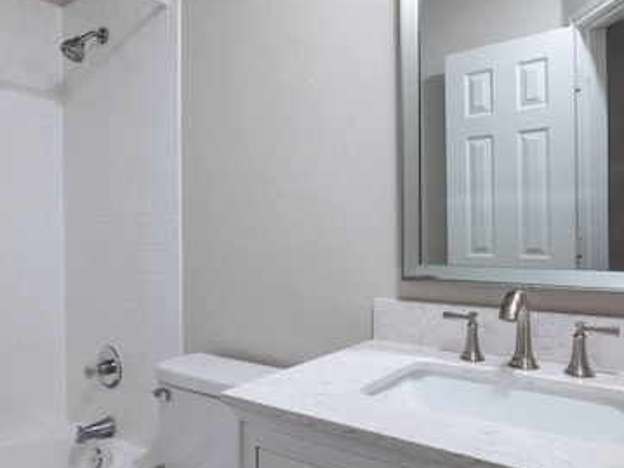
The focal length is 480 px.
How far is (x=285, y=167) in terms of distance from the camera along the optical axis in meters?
1.40

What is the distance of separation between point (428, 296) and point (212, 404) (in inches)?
25.4

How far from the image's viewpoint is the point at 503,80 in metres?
1.07

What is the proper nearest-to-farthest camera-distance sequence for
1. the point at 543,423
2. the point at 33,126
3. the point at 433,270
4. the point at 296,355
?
the point at 543,423
the point at 433,270
the point at 296,355
the point at 33,126

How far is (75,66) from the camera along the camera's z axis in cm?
204

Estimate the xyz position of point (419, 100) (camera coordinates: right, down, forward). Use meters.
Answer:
(0.26, -0.32, 1.16)

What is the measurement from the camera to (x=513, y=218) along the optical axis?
106 centimetres

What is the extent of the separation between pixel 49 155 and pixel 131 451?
4.03 ft

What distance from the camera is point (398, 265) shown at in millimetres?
1195

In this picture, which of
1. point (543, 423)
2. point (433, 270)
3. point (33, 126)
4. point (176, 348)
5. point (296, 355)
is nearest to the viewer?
point (543, 423)

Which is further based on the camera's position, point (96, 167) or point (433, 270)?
point (96, 167)

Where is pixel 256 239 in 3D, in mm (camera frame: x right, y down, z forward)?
(-166, 17, 1461)

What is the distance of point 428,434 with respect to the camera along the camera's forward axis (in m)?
0.64

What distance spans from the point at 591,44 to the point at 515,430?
2.54 ft

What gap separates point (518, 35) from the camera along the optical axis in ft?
3.45

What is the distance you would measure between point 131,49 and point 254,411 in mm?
1518

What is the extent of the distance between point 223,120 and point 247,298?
57 centimetres

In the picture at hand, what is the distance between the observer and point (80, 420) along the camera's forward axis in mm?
1979

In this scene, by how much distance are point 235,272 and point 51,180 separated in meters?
1.05

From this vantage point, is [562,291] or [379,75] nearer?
[562,291]

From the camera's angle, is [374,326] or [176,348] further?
[176,348]

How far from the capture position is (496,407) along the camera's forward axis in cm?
92

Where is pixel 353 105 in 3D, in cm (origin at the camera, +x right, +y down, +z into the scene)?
(11, -33, 128)
